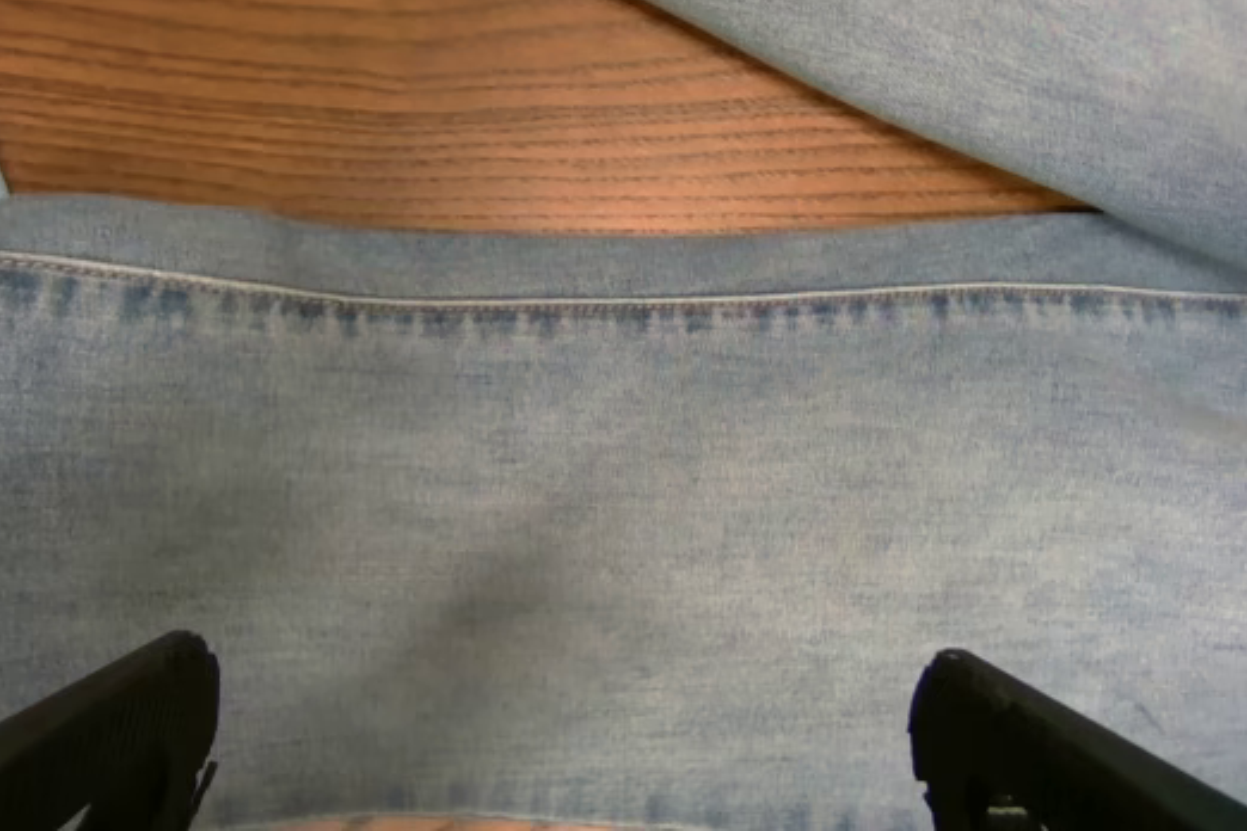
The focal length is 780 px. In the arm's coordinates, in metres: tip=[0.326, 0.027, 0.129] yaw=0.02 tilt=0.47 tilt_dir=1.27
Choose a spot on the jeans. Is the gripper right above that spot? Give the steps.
Jeans: pixel (576, 505)
Where the gripper would land: (496, 508)
Offset right in the image ≈ 0.024 m
Offset up in the image ≈ 0.002 m
Image right, in the arm's axes = (cos(yaw), sin(yaw)) = (cos(0.02), sin(0.02)) = (1.000, 0.020)
Image up, in the arm's axes = (-sin(yaw), cos(yaw)) = (-0.020, 1.000)
Move = offset right × image right + offset up × image up = 0.024 × (1.000, 0.020) + 0.002 × (-0.020, 1.000) = (0.024, 0.002) m
Target = tip + move = (0.326, 0.027) + (0.024, 0.002) = (0.350, 0.029) m
Distance to move = √(0.024² + 0.002²) = 0.024 m
Lined up (within 0.02 m)? 0.024 ≥ 0.02, so no
